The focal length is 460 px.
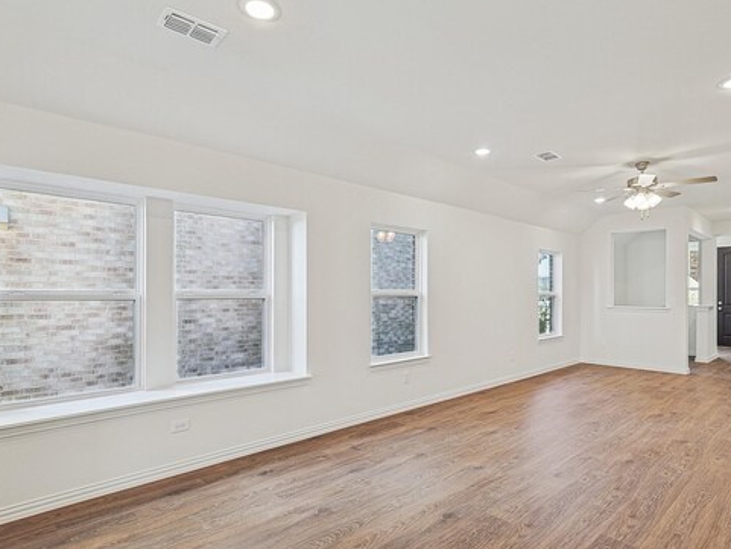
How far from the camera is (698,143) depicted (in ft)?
12.7

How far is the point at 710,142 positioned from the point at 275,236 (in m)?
3.90

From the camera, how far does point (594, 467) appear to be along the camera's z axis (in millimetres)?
3192

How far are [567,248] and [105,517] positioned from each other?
7081 millimetres

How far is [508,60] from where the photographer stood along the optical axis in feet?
8.43

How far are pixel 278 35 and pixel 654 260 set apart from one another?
8103mm

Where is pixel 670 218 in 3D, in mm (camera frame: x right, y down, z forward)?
(4780, -874, 6839)

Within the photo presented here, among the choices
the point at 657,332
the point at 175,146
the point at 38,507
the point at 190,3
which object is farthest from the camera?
the point at 657,332

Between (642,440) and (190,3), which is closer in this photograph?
(190,3)

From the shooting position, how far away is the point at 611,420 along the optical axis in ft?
14.3

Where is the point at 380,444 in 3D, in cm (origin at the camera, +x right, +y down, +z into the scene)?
(14, 143, 377)

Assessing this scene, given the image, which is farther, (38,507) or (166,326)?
(166,326)

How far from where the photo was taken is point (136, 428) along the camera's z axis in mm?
3095

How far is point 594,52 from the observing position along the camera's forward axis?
8.03ft

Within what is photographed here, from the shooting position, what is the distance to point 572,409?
4.77 m

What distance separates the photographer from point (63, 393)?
3.12 m

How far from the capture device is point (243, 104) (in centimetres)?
314

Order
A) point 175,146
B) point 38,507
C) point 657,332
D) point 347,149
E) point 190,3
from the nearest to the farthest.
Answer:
point 190,3 < point 38,507 < point 175,146 < point 347,149 < point 657,332

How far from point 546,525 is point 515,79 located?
8.61 ft

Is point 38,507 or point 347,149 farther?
point 347,149

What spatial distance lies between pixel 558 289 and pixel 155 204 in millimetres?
6219

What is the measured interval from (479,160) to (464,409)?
263 cm

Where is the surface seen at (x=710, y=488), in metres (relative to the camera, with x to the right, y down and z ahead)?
(2.26, 1.40, 2.79)
